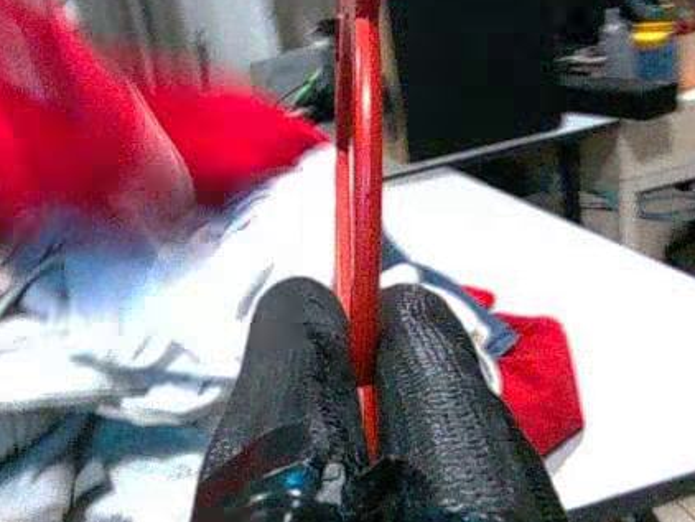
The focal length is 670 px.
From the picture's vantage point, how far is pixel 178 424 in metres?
0.349

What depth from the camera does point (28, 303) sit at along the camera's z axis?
1.078 ft

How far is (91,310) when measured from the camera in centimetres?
32.7

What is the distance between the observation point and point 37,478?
1.103 feet

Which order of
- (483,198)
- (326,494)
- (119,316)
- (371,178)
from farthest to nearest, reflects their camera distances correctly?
(483,198) > (119,316) > (371,178) > (326,494)

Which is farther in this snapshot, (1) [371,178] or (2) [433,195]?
(2) [433,195]

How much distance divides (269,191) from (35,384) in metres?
0.157

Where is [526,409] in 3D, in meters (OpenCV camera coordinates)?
(0.098, 0.082, 0.374)

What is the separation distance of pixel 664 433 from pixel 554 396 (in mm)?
68

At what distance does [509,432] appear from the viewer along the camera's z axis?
2.66 inches

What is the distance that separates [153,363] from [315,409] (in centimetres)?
28.7

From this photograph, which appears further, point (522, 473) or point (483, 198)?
point (483, 198)

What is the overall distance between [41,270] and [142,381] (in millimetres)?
77

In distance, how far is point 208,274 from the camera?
1.104ft

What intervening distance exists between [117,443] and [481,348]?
0.208 meters

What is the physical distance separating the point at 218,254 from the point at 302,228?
0.046 m

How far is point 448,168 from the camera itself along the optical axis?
3.226 ft

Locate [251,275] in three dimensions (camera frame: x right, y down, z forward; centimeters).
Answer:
(-4.9, 0.7, 32.8)

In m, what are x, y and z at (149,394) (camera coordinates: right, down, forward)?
(-0.104, 0.069, 0.337)

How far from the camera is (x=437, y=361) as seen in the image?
7.5cm

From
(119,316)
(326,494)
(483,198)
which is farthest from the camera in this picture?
(483,198)

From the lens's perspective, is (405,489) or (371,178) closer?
(405,489)

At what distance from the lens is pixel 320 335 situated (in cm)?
7.6
